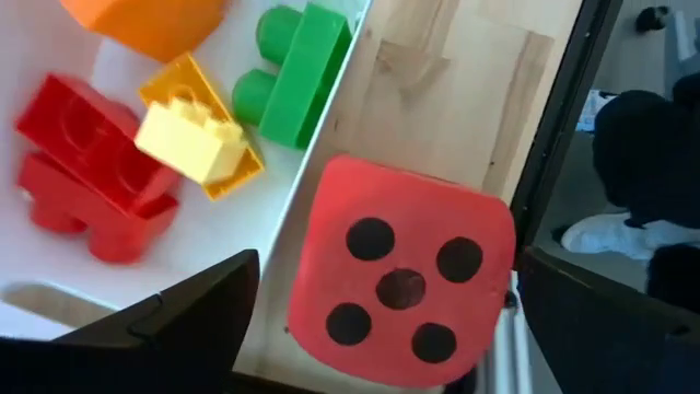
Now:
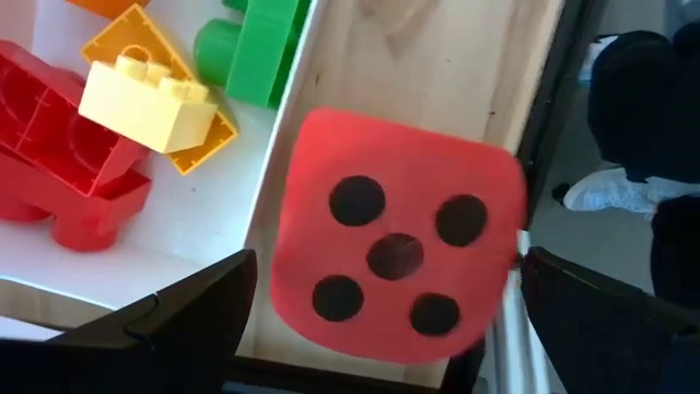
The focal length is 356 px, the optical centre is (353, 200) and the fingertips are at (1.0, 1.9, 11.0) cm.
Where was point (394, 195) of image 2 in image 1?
[402, 235]
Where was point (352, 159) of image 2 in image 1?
[368, 202]
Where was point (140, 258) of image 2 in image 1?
[162, 274]
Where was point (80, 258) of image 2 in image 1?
[108, 269]
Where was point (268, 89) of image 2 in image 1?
[295, 132]
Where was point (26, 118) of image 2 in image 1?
[83, 144]
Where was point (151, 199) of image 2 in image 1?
[178, 221]
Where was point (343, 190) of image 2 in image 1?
[359, 229]
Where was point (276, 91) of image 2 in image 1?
[303, 134]
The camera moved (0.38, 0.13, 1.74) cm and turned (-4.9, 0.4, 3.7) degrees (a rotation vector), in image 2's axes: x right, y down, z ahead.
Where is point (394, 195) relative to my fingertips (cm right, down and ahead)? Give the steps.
Match in image 1: (402, 235)
Lens distortion: small
Corrected for the turn = (402, 235) rotated by (4.9, -0.4, -3.7) degrees = (400, 201)
Parallax in x = 400 - 394 = 6 px, too small to triangulate
Estimated depth ≈ 10.9 cm
Right of the camera = (x - centre x) × depth / focal length = (394 - 353) × 10.9 / 356 = 1.3 cm
Down from the camera = (y - centre y) × depth / focal length = (195 - 200) × 10.9 / 356 = -0.2 cm
Offset = (right, down, depth) - fingertips = (1.3, -0.2, 10.9) - (1.0, 1.9, 11.0) = (0.3, -2.1, -0.1) cm
If I closed now, would that point be between the fingertips? no
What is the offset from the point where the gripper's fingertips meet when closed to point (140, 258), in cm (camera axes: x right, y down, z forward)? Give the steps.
Match in image 1: (162, 274)
Lens distortion: small
Corrected for the turn = (162, 274) rotated by (4.9, -0.4, -3.7) degrees = (166, 255)
Parallax in x = 166 - 140 = 26 px
Pixels from centre = 166 - 353 = -187 px
Depth = (focal length × move right - pixels from centre × move ahead) / parallax = (356 × 0.38 - (-187) × 1.74) / 26 = (135.28 - (-325.38)) / 26 = 460.66 / 26 = 17.7 cm
Right of the camera ≈ -10.7 cm
Down from the camera ≈ 3.0 cm
Offset = (right, down, depth) - fingertips = (-10.7, 3.0, 17.7) - (1.0, 1.9, 11.0) = (-11.7, 1.1, 6.7) cm
If I closed now, would that point be between the fingertips? no
